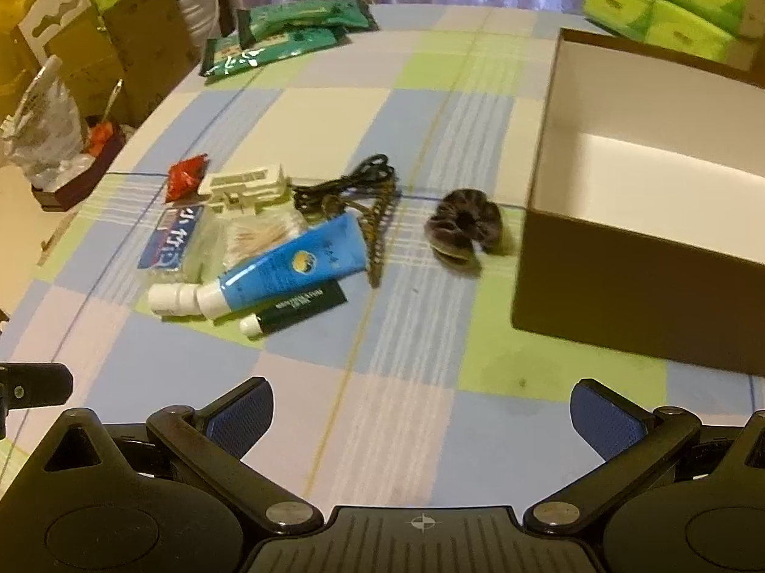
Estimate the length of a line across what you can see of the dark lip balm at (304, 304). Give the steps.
Physical size ≈ 8.3 cm
Endpoints: (241, 331), (341, 289)
Size in the image = √((341 - 241)² + (331 - 289)²) = 108 px
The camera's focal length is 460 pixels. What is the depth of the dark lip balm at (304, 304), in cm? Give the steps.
Distance = focal length · physical size / size in the image = 460 · 8.3 / 108 = 35.4 cm
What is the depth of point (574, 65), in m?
0.38
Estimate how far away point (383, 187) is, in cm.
40.8
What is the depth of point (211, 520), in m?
0.05
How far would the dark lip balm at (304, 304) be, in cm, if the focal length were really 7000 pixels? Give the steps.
Distance = focal length · physical size / size in the image = 7000 · 8.3 / 108 = 538.0 cm
